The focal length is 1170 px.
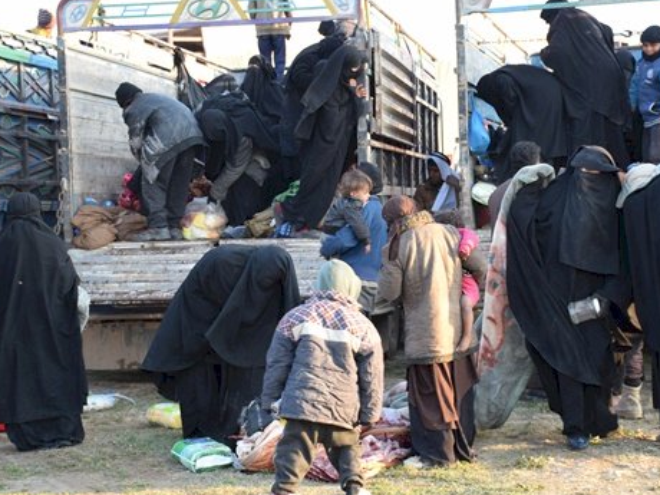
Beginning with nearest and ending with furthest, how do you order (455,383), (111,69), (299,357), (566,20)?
(299,357) → (455,383) → (566,20) → (111,69)

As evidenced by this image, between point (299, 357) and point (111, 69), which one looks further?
point (111, 69)

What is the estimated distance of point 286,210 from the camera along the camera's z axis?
8.99 m

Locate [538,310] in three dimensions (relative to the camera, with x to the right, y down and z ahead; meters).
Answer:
(1.06, 0.32, 5.93)

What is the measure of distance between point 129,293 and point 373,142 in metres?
2.30

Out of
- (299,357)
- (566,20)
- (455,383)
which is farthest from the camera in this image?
(566,20)

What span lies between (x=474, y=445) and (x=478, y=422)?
23 centimetres

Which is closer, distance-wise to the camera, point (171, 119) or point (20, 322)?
point (20, 322)

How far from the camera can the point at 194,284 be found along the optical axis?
6.22 m

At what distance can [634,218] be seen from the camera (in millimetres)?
5779

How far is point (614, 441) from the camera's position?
19.6ft

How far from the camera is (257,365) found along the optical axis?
6.16 metres

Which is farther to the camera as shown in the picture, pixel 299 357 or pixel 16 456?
pixel 16 456

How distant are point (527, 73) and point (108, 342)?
3.58m

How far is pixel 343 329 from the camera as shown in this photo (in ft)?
15.6

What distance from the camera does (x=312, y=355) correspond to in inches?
184

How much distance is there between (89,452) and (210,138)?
11.1 ft

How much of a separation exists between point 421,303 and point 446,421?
1.86ft

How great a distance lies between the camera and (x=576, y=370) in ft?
19.0

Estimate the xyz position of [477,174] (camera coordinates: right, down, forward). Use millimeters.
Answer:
(1098, -547, 8734)

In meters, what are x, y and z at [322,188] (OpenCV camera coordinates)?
(-0.06, -0.45, 8.93)

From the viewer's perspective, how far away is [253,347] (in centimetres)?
616

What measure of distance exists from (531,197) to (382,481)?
5.64 feet
